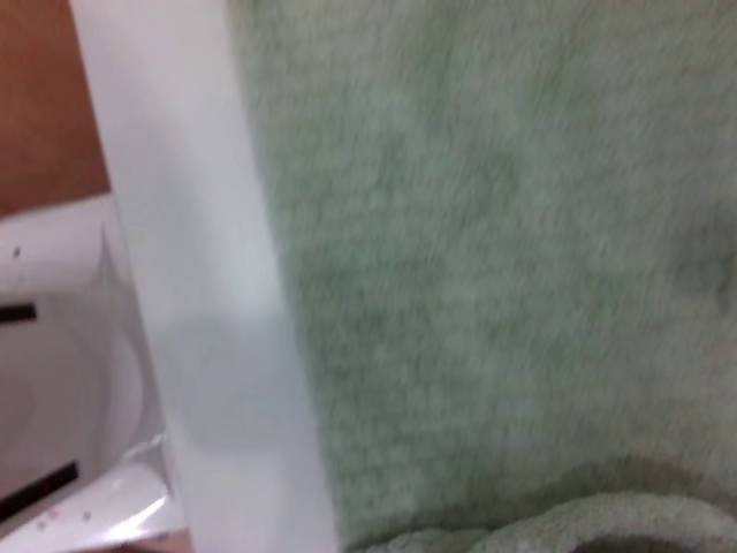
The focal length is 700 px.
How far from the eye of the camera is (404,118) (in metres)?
0.233

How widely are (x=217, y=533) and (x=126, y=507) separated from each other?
55.6cm

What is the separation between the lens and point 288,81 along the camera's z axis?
0.234 meters

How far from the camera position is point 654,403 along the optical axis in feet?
0.748

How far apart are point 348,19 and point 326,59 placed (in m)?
0.015

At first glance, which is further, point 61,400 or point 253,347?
point 61,400

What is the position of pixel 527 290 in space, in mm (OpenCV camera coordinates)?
(50, 4, 231)

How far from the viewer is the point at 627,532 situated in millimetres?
221

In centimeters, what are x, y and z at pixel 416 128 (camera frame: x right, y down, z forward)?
(1.3, -5.0, 23.3)

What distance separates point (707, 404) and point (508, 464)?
0.066m

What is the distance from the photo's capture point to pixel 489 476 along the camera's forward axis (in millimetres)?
234

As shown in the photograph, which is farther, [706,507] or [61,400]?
[61,400]

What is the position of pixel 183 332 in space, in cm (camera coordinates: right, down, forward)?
(-6.8, 1.9, 24.8)

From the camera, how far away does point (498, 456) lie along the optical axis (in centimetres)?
23.3

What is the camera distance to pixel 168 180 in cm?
24.4

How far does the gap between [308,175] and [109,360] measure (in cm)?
50.8

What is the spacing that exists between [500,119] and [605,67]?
3.7 centimetres

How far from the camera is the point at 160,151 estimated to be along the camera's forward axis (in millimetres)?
244

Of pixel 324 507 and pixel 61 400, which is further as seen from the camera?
pixel 61 400

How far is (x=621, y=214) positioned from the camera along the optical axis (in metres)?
0.227

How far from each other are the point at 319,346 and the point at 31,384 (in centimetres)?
49.6
